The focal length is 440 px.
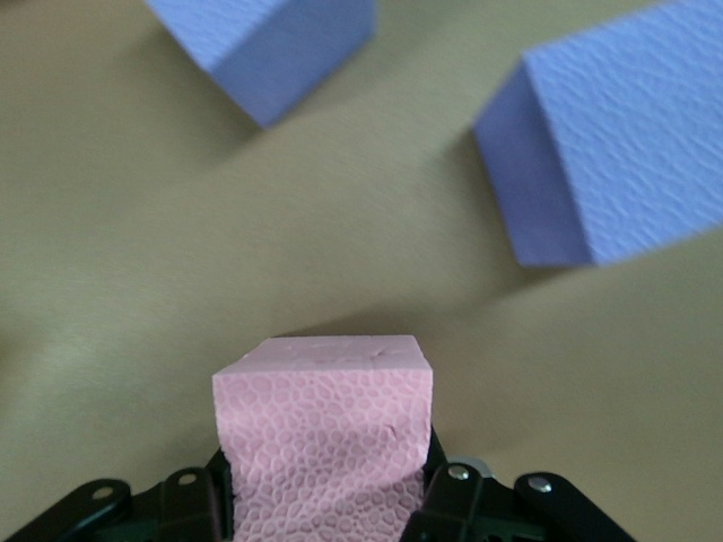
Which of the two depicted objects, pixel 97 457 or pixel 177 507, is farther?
pixel 97 457

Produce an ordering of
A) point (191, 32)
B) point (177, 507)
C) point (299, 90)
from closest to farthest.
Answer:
point (177, 507), point (191, 32), point (299, 90)

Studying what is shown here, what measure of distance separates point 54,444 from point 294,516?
0.130 meters

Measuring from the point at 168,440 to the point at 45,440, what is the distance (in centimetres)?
5.4

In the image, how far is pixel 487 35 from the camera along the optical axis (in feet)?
0.569

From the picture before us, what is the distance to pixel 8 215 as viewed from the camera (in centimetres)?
18.2

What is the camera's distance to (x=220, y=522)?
0.101 metres

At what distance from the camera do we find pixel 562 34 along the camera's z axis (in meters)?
0.173

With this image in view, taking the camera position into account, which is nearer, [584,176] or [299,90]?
[584,176]

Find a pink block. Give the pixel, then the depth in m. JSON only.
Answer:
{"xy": [324, 434], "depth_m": 0.120}

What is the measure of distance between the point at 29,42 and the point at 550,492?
0.246m

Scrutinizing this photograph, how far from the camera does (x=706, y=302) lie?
0.175m

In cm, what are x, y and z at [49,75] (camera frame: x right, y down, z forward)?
(-13.0, -8.2, 17.9)

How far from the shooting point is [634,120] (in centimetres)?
11.6

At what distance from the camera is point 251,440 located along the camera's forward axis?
0.120 meters

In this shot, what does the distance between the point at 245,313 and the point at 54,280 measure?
0.083 meters

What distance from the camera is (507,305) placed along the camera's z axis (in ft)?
0.582

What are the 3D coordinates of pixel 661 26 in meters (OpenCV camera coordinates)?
(0.079, -0.066, 0.116)
